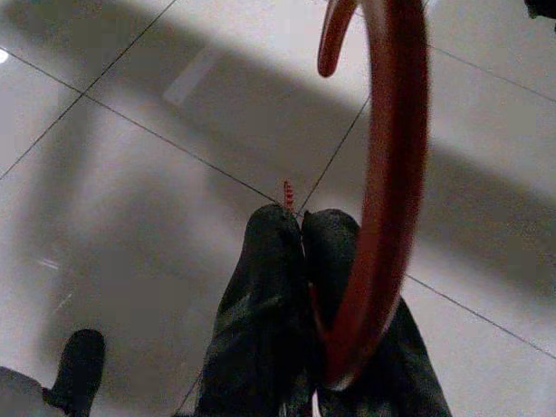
1. Along the viewing direction, how far away is the spot at x=166, y=143? Answer in cm. Tell me briefly.
Roughly 79.9 cm from the viewpoint.
2. Farther one, the spot at x=513, y=4 or the spot at x=263, y=191? Answer in a sentence.
My answer is the spot at x=513, y=4.
3. Could you estimate how far the tiled floor at x=121, y=126 is from the camera? Answer in cm. Tell me briefly.
About 81.6 cm.
4. What's the z-distance of the spot at x=226, y=22 from the camera? Answer in cm. Tell me briefly.
90.4 cm, roughly.
5. What is the distance between the camera and the spot at x=127, y=400? Answer in cm. Tell me briefly.
About 60.8 cm.
6. In three-dimensional space, how far apart are the tiled floor at x=121, y=126 and the spot at x=513, y=4? Answer in cm. Answer in a sentence.
They're about 99.2 cm apart.
7. Compute the norm of the vector from the spot at x=166, y=143 to the spot at x=127, y=400. Answer in cm. Answer in a sentence.
The distance is about 49.9 cm.
8. How far away does the spot at x=127, y=158 sit from the point where this was shot? Answer in cm. Tell me briefly.
Around 78.7 cm.
